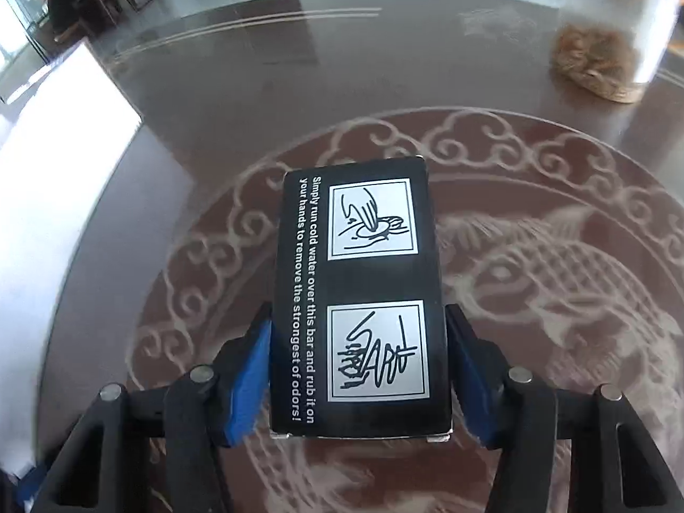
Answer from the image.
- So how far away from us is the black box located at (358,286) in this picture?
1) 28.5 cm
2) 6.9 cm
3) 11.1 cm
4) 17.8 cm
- 3) 11.1 cm
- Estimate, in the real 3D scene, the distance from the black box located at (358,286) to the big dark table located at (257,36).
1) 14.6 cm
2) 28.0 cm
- 2) 28.0 cm
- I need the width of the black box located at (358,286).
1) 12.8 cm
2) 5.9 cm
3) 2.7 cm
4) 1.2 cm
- 2) 5.9 cm
